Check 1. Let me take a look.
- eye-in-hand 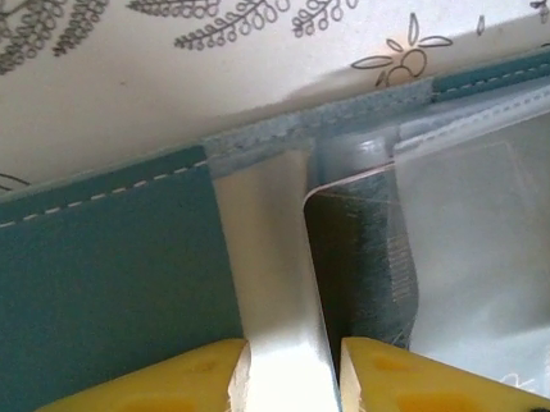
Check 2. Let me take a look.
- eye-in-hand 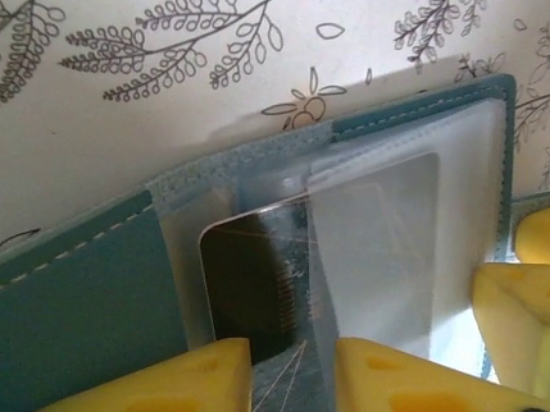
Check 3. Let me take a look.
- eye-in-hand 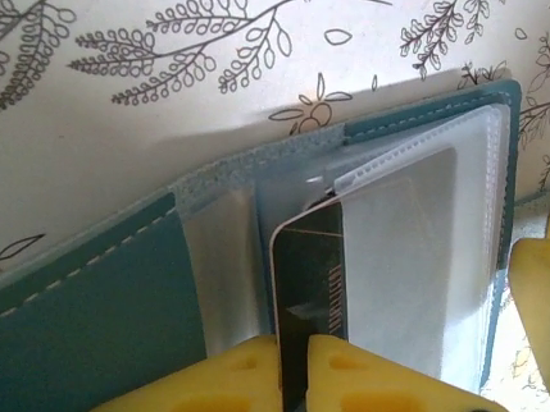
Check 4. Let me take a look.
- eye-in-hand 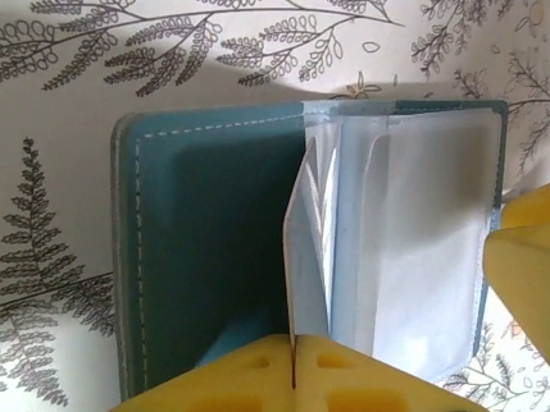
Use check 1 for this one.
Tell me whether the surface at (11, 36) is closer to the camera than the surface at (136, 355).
yes
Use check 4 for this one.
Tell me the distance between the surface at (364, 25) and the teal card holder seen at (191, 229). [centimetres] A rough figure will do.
approx 8 cm
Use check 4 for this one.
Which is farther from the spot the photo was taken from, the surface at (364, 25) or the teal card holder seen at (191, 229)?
It would be the surface at (364, 25).
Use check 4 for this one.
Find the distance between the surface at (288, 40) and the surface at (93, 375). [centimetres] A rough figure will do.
Approximately 9 cm.
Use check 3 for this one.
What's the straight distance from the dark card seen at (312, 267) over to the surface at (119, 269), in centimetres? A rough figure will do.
It's about 3 cm.
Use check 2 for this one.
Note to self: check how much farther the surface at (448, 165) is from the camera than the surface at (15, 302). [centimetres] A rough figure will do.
The surface at (448, 165) is 5 cm farther back.
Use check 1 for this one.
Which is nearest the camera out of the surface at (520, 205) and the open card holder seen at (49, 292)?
The open card holder seen at (49, 292), it seems.
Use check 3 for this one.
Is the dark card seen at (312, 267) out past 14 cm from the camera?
no
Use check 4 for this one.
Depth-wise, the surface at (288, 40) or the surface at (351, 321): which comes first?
The surface at (288, 40) sits closer.
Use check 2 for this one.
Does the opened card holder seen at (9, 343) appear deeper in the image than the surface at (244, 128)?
no
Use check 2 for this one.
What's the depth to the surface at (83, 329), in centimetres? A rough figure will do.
Roughly 8 cm.
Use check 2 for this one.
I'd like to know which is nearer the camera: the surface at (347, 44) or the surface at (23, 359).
The nearer one is the surface at (23, 359).
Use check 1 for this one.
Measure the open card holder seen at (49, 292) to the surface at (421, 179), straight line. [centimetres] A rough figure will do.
I'd say 7 cm.
